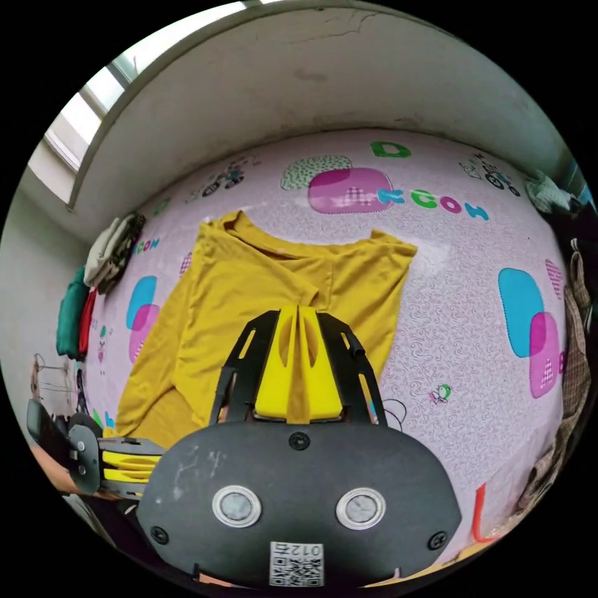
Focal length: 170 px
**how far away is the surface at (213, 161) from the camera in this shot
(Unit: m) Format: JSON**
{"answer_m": 0.437}

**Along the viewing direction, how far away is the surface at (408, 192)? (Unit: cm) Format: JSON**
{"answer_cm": 21.7}

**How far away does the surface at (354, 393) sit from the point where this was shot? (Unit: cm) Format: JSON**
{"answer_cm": 6.3}

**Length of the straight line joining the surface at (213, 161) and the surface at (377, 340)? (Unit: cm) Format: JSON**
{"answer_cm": 70.3}

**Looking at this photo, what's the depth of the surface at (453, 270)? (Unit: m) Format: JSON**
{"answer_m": 0.166}

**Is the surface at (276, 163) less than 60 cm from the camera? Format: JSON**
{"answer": true}

